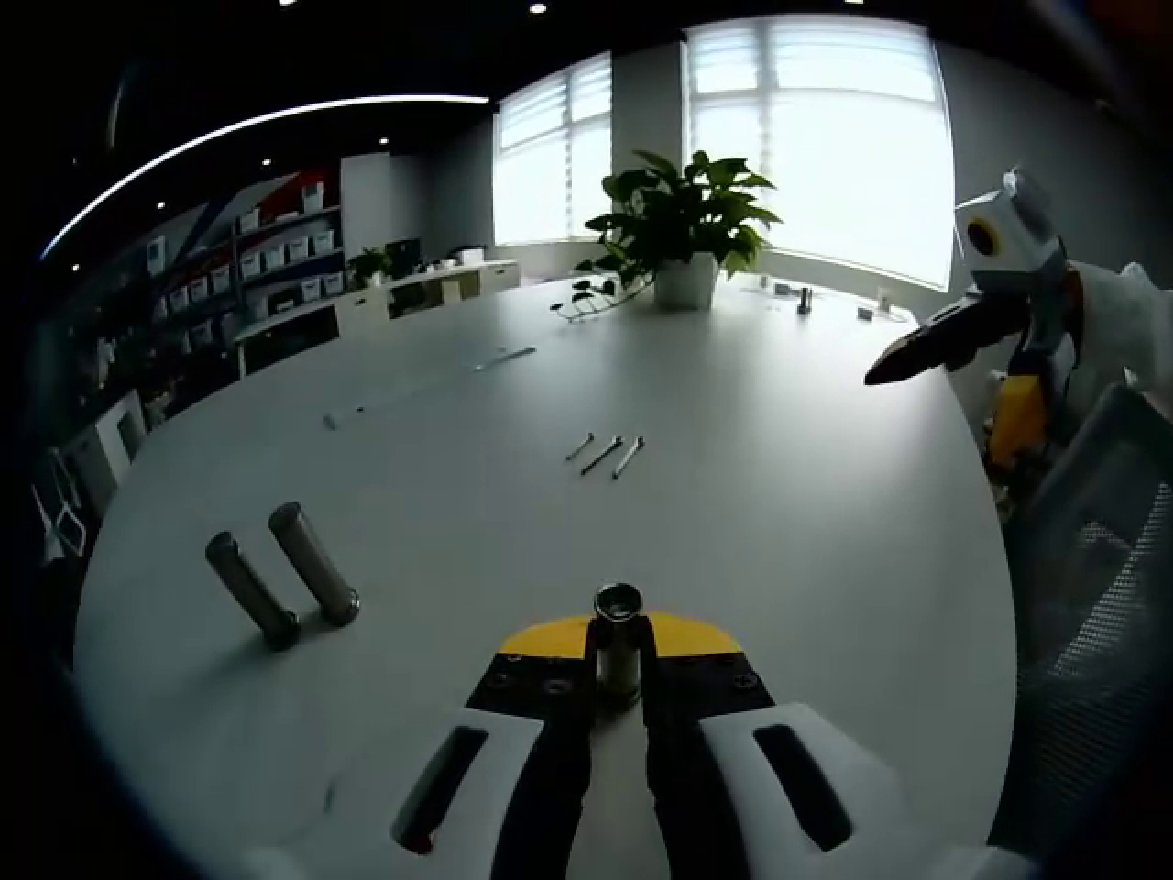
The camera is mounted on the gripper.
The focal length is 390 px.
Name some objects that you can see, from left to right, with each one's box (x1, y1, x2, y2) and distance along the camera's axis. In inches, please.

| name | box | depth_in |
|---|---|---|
| white cabinet | [334, 288, 389, 337] | 87.8 |
| green potted plant | [346, 248, 390, 288] | 97.0 |
| white cabinet | [480, 262, 521, 295] | 114.3 |
| green potted plant | [572, 150, 781, 310] | 26.5 |

